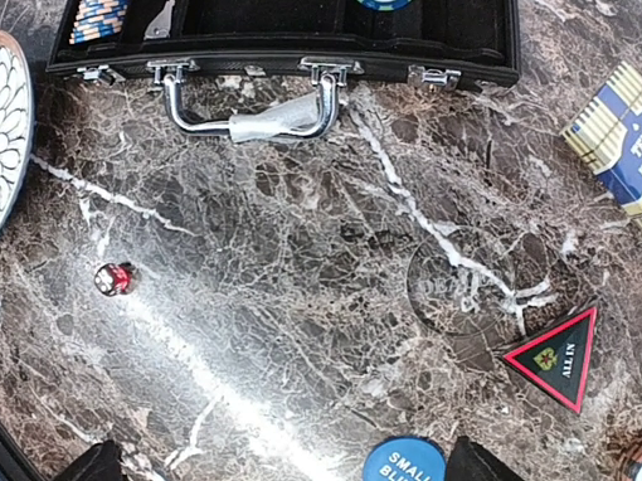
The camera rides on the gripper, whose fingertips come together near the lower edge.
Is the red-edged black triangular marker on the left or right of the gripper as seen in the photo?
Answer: right
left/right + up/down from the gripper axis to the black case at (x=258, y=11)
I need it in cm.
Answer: 1.7 to the left, 11.9 up
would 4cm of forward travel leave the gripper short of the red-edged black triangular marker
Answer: Yes.
